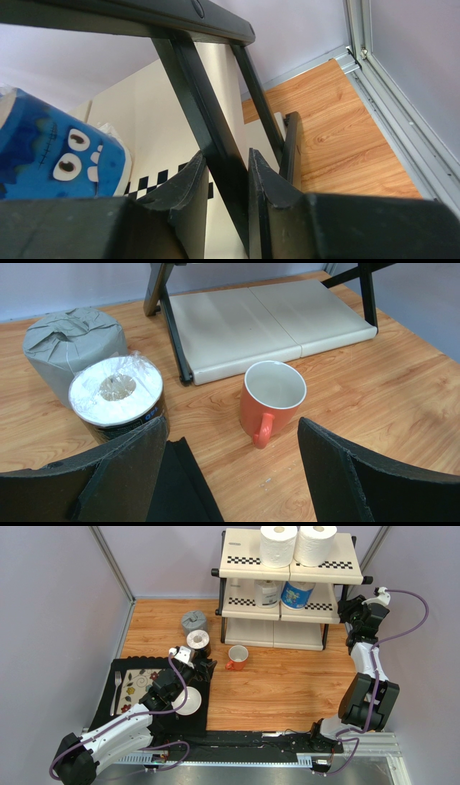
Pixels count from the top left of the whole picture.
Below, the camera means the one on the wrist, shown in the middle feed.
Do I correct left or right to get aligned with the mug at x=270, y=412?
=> Right, no doubt.
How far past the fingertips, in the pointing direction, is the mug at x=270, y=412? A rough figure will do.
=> 8 centimetres more.
